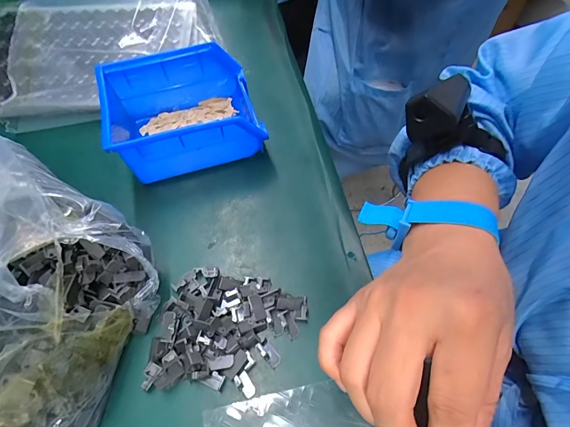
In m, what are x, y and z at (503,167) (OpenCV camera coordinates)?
(0.156, -0.033, 0.247)

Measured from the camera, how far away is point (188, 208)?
342 mm

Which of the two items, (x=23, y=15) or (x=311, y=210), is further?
(x=23, y=15)

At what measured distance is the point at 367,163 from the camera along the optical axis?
0.936 metres

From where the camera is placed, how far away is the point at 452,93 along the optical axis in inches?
10.74

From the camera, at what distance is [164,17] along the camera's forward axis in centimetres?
44.5

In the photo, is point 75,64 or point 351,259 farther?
point 75,64

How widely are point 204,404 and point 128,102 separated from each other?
0.977 ft

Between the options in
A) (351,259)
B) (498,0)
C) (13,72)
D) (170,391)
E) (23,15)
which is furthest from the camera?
(498,0)

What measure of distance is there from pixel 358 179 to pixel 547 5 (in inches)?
37.22

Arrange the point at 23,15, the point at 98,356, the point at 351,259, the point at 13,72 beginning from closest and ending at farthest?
the point at 98,356 → the point at 351,259 → the point at 13,72 → the point at 23,15

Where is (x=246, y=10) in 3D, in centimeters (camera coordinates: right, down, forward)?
(-5.4, -28.6, 48.7)

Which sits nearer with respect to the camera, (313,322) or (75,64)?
(313,322)

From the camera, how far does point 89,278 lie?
0.250 m

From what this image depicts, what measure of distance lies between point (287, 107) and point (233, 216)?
0.154 meters

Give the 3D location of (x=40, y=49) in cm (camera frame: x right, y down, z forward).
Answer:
(-29.7, -20.0, 42.0)

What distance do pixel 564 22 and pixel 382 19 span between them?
1.199ft

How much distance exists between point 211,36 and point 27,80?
0.715 feet

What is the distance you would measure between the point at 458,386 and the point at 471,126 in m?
0.177

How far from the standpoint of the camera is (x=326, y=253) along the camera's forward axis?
0.315m

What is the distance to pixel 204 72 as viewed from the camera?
1.183ft

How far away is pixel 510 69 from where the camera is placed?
0.863 feet

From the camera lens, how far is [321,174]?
0.347 m
